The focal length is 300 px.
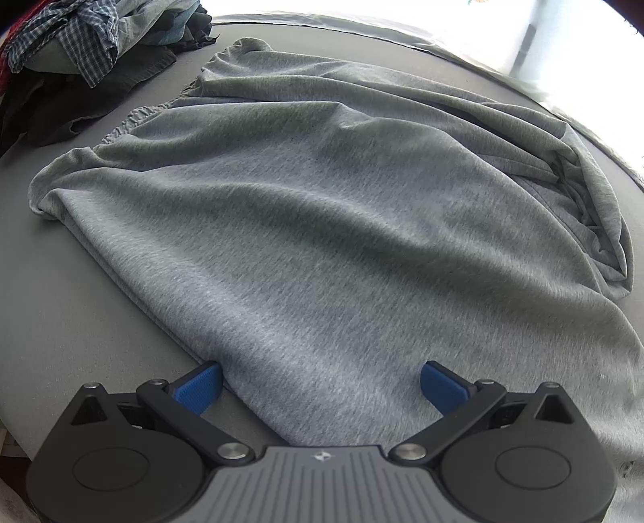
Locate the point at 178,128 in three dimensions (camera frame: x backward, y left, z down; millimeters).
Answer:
(-205, 120, -138)

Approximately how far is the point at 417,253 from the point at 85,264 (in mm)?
232

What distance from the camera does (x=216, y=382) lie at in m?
0.13

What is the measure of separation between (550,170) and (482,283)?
176mm

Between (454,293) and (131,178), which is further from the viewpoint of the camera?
(131,178)

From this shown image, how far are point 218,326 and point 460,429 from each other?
12.1 cm

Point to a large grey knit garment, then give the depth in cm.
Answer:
(330, 225), 17.2 cm

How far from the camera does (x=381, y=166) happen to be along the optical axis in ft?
0.63

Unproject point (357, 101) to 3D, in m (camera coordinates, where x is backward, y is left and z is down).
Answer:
(-0.218, -0.031, -0.163)

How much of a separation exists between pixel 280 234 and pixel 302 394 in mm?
96

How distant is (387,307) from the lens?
0.533 ft

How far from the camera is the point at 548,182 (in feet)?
0.71

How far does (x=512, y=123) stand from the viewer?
0.20m

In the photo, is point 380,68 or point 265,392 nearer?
point 265,392

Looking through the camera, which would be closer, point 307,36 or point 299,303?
point 299,303

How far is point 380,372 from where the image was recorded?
0.15 m

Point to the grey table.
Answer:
(60, 313)

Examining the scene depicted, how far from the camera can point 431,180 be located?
0.18 meters

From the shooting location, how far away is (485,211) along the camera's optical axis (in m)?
0.17
